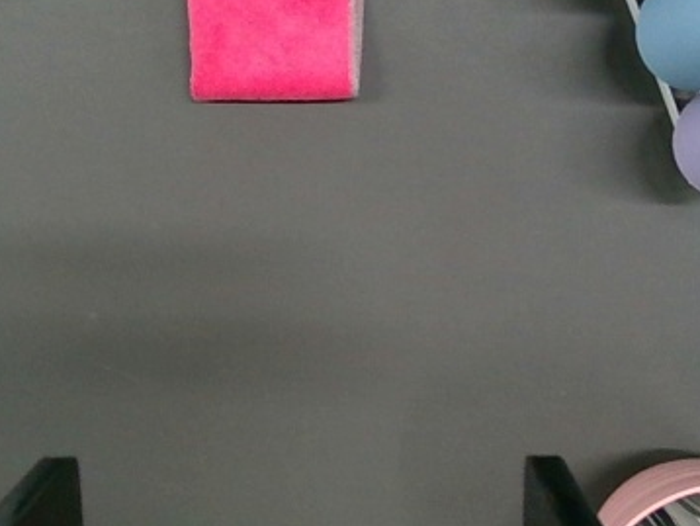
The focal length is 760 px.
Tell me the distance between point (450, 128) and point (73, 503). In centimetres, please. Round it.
Approximately 46 cm.

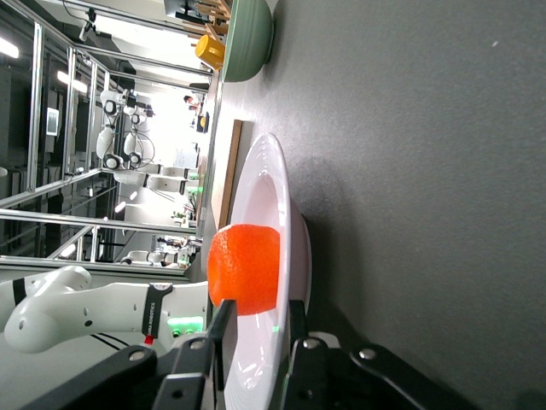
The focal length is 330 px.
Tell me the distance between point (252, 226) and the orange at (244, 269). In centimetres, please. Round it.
Approximately 3 cm.

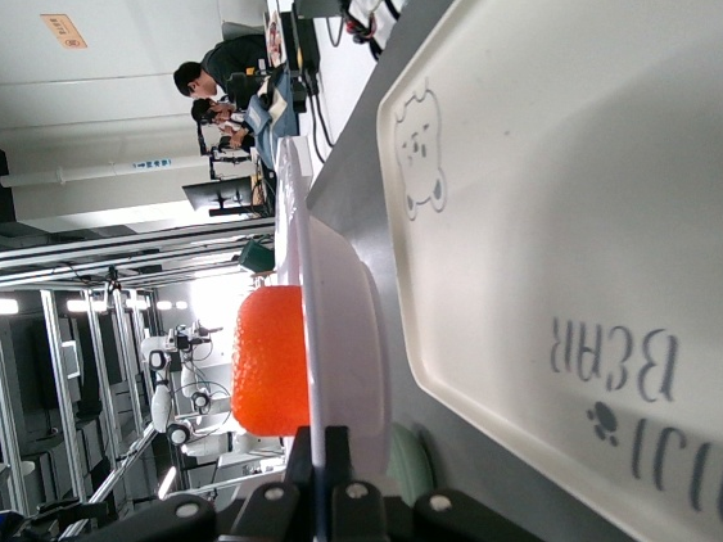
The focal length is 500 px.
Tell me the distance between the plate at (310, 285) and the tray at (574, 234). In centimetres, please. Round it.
Approximately 13 cm.

